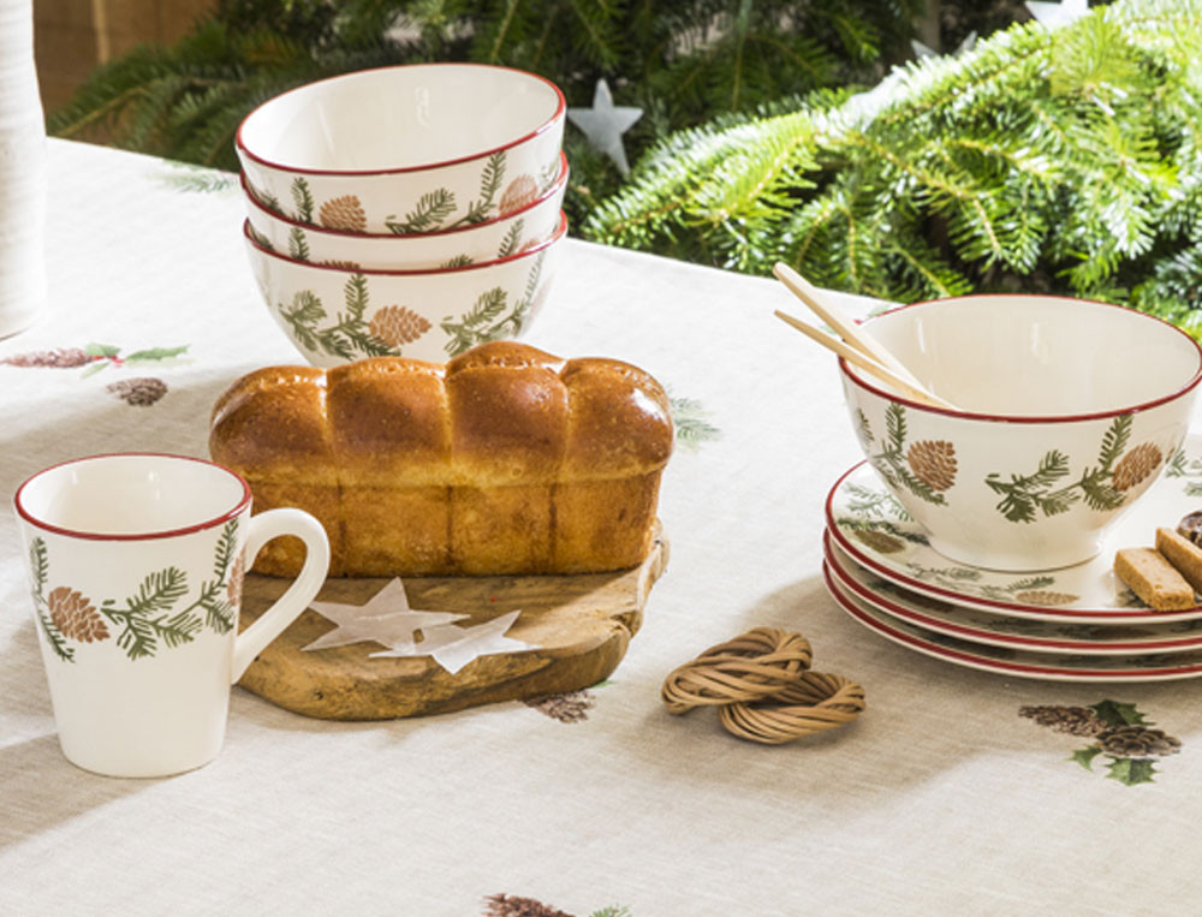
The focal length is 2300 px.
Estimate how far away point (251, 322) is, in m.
1.266
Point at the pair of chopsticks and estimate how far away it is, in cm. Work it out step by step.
Location: (851, 340)
Opposite edges: (772, 271), (952, 408)
Size in pixels = sqrt((952 - 772)^2 + (408 - 271)^2) = 226 px
True size: about 9.4 cm
Distance = focal length * true size / size in pixels = 2300 * 9.4 / 226 = 95.7 cm
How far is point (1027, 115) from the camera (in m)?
1.505
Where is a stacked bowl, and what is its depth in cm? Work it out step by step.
Location: (404, 208)
Opposite edges: (250, 258), (565, 158)
Size in pixels = sqrt((565 - 250)^2 + (258 - 158)^2) = 330 px
True size: about 15.9 cm
Distance = focal length * true size / size in pixels = 2300 * 15.9 / 330 = 110.8 cm
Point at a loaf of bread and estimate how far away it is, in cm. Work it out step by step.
Location: (454, 460)
Opposite edges: (209, 450), (660, 468)
Size in pixels = sqrt((660 - 209)^2 + (468 - 450)^2) = 451 px
True size: about 18.7 cm
Distance = focal length * true size / size in pixels = 2300 * 18.7 / 451 = 95.4 cm
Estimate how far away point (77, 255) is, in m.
1.362
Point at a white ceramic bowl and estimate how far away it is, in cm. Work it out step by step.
Location: (405, 148)
Opposite edges: (239, 160), (561, 134)
Size in pixels = sqrt((561 - 239)^2 + (160 - 134)^2) = 323 px
True size: about 16.9 cm
Distance = focal length * true size / size in pixels = 2300 * 16.9 / 323 = 120.3 cm
